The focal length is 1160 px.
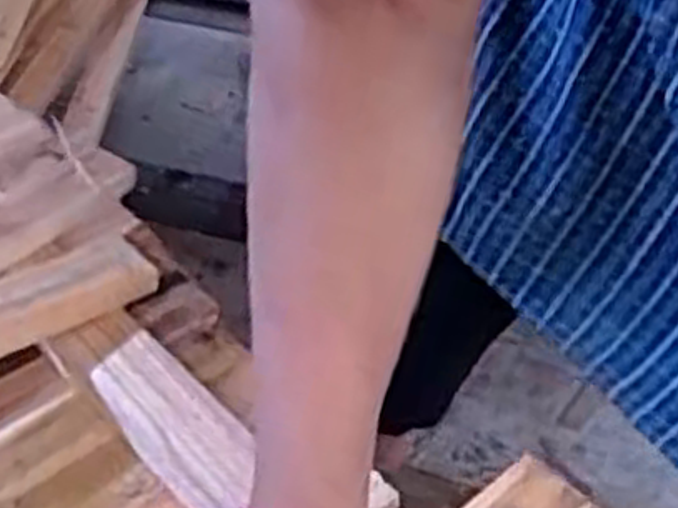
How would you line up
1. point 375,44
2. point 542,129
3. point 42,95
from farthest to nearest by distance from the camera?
point 42,95 → point 542,129 → point 375,44

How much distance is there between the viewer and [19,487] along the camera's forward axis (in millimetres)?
600

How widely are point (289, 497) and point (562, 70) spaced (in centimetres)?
33.6

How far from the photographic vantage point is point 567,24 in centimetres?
63.9

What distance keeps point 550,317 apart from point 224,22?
39.43 inches

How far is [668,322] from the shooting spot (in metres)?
0.69

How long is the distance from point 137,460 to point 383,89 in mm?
295

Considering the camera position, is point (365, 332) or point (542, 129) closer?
point (365, 332)

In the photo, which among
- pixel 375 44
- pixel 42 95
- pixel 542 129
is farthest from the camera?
pixel 42 95

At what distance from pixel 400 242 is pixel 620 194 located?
0.30 meters

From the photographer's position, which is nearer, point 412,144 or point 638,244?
point 412,144

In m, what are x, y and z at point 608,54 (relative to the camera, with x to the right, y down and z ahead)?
(0.147, -0.109, 0.633)

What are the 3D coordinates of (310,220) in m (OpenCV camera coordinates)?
(-0.010, -0.012, 0.409)

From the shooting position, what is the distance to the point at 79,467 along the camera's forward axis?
0.61 m

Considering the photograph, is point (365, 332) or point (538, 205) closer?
point (365, 332)

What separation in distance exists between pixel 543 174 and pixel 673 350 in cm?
12.5

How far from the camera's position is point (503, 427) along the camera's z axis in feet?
3.97

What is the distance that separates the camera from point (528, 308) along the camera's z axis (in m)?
0.73

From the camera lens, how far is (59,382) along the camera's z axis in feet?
2.11

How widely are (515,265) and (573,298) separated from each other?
1.57 inches

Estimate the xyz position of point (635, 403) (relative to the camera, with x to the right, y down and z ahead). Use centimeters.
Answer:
(17.0, 8.5, 69.1)

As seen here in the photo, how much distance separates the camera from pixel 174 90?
1.54 meters

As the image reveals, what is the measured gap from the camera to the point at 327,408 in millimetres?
415
